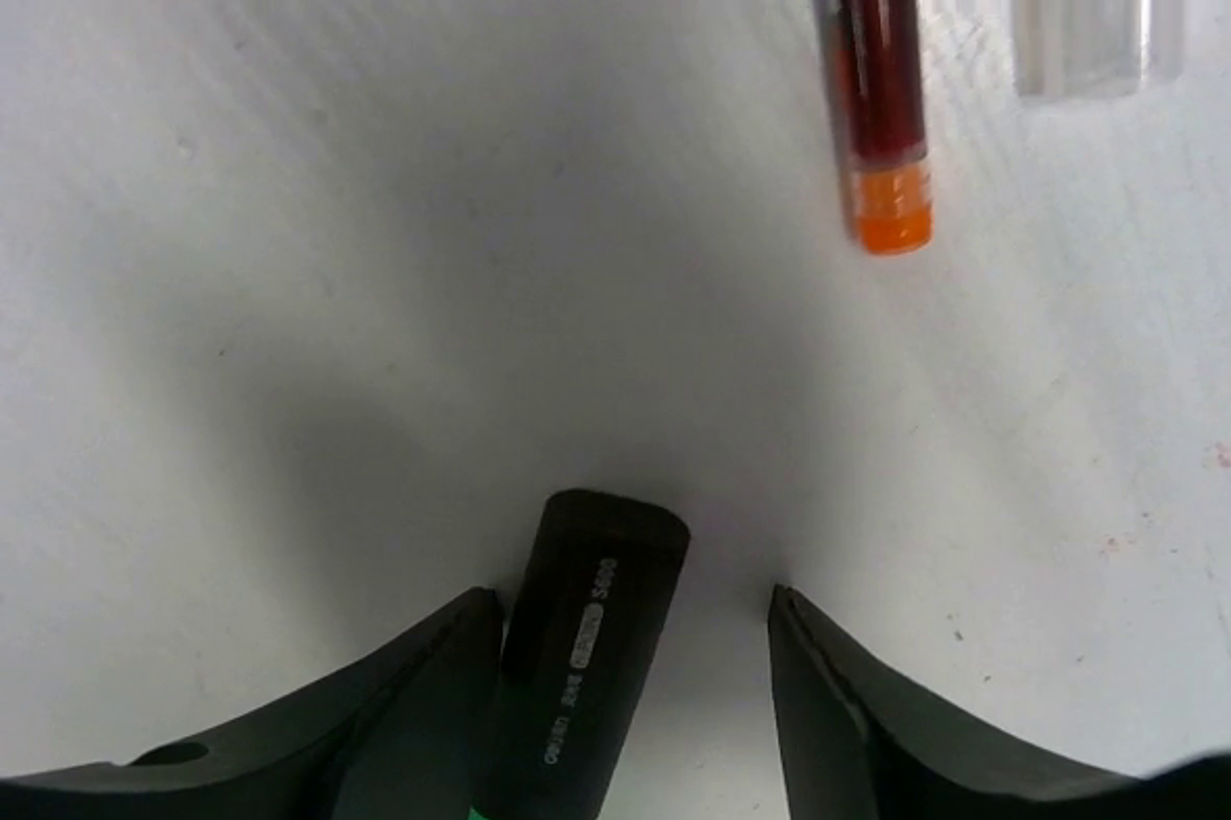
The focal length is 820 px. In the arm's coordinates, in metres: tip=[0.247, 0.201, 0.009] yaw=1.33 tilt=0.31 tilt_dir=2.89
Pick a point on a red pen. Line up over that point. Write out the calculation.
Red pen: at (873, 32)
Where the gripper would land: (633, 604)
Offset right in the image ~ 0.029 m
Offset up in the image ~ 0.092 m
Image right, in the arm's axes = (cos(yaw), sin(yaw)) = (cos(1.33), sin(1.33)) = (0.238, 0.971)
Image up, in the arm's axes = (-sin(yaw), cos(yaw)) = (-0.971, 0.238)
Move = offset right * image right + offset up * image up = 0.029 * (0.238, 0.971) + 0.092 * (-0.971, 0.238) = (-0.082, 0.050) m
New position = tip + move = (0.247, 0.201) + (-0.082, 0.050) = (0.165, 0.251) m
Distance to move = sqrt((-0.082)**2 + 0.050**2) = 0.096 m
Lined up to begin with (within 0.02 m)? 0.096 >= 0.02, so no
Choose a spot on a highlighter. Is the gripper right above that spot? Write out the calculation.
Highlighter: at (610, 553)
Where the gripper would land: (633, 604)
Offset right in the image ~ -0.003 m
Offset up in the image ~ 0.020 m
Image right, in the arm's axes = (cos(yaw), sin(yaw)) = (cos(1.33), sin(1.33)) = (0.238, 0.971)
Image up, in the arm's axes = (-sin(yaw), cos(yaw)) = (-0.971, 0.238)
Move = offset right * image right + offset up * image up = -0.003 * (0.238, 0.971) + 0.020 * (-0.971, 0.238) = (-0.020, 0.002) m
New position = tip + move = (0.247, 0.201) + (-0.020, 0.002) = (0.227, 0.203) m
Distance to move = sqrt((-0.020)**2 + 0.002**2) = 0.02010 m
Lined up (within 0.02 m)? 0.02010 >= 0.02, so no
